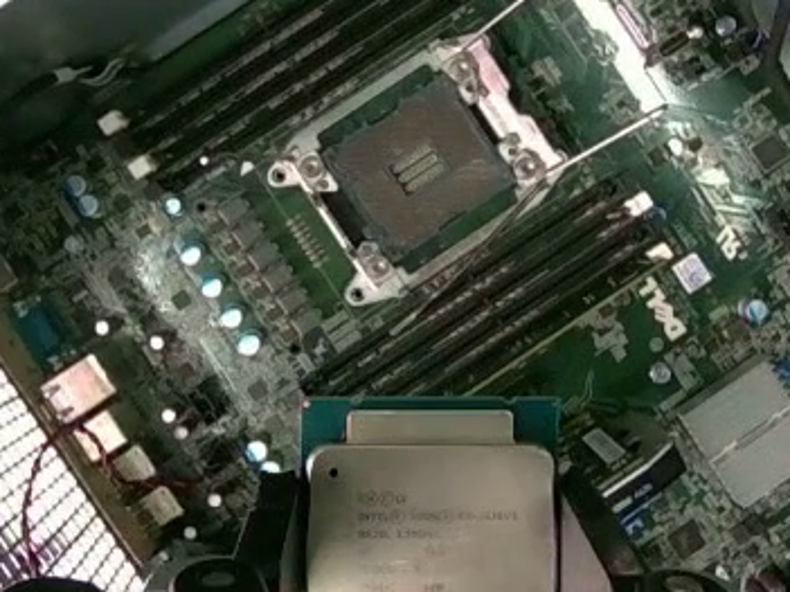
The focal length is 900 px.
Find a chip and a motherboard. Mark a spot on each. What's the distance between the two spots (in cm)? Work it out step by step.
Chip: pixel (419, 169), depth ≈ 34.9 cm
Motherboard: pixel (489, 158), depth ≈ 34.8 cm
Difference across the image ≈ 2.7 cm
Depth difference = 34.9 - 34.8 = 0.1 cm
Total distance = √(difference across the image² + depth difference²) = √(2.7² + 0.1²) = 2.7 cm
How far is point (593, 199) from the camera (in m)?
0.346
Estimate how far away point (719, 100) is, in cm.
35.5
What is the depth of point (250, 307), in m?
0.348
